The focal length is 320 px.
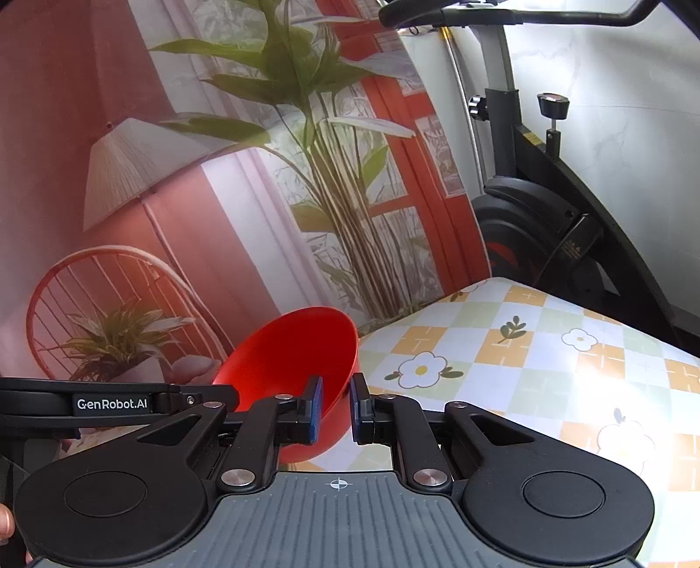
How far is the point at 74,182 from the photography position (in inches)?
14.75

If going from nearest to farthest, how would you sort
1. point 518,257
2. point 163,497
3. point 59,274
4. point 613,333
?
point 163,497, point 613,333, point 59,274, point 518,257

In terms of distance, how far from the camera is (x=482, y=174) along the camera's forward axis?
82.7cm

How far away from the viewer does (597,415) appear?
19.8cm

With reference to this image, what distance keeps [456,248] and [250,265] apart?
36.2 cm

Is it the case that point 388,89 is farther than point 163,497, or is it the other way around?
point 388,89

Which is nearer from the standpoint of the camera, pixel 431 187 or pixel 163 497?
pixel 163 497

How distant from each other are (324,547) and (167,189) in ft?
1.697

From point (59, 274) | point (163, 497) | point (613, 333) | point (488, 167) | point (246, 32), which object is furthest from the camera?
point (488, 167)

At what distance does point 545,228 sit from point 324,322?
0.506 meters

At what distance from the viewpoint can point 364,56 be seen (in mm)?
421

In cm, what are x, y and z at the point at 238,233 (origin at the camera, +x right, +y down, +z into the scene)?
(-15.3, -11.4, 49.8)

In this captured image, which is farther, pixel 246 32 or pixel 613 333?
pixel 246 32

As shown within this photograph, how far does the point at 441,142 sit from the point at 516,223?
0.228 meters

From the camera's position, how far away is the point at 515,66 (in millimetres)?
578

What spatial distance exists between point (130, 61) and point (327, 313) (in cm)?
51.5

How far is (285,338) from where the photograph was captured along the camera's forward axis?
22.0cm

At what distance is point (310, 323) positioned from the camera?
0.213 metres

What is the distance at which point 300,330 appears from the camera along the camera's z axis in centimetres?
21.6

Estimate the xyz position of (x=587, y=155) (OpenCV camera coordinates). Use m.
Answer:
(0.608, -0.358, 0.547)

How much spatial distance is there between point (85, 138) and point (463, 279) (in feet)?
2.335

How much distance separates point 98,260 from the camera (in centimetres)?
44.0

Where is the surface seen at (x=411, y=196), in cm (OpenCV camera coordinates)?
(12.9, -18.2, 52.2)
